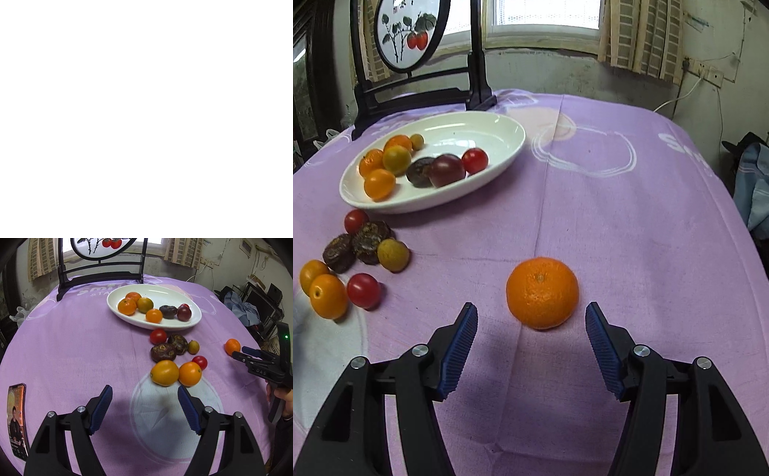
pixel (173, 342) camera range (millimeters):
197
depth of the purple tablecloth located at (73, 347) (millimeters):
185
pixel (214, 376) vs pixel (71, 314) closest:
pixel (214, 376)
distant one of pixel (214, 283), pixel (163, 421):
pixel (214, 283)
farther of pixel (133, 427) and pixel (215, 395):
pixel (215, 395)
